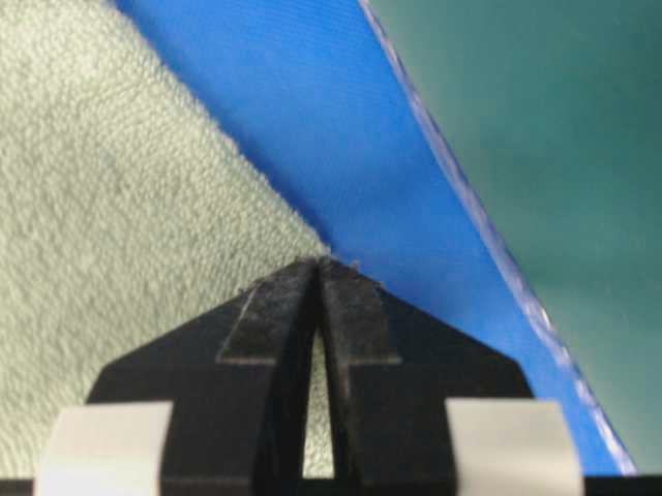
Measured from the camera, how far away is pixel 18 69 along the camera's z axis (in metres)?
0.156

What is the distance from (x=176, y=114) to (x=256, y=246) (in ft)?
0.121

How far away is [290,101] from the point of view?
0.148 m

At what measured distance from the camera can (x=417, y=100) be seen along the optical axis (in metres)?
0.152

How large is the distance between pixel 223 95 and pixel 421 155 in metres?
0.047

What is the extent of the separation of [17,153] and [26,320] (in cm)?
3.9

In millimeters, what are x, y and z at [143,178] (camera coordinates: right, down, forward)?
(-43, -19, 157)

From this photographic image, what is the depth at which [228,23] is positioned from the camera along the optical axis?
14.4 cm

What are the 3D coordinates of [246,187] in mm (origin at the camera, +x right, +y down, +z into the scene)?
(-19, -17, 161)

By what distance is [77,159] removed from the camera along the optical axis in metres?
0.156

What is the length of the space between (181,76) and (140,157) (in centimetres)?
2.2

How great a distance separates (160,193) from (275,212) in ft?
0.089

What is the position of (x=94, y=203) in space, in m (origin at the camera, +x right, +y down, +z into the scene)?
(-0.054, -0.013, 0.156)

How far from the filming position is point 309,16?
0.147 meters

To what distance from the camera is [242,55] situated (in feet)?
0.477

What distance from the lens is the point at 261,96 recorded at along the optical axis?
147 millimetres

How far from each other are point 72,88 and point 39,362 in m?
0.064

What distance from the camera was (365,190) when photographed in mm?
151
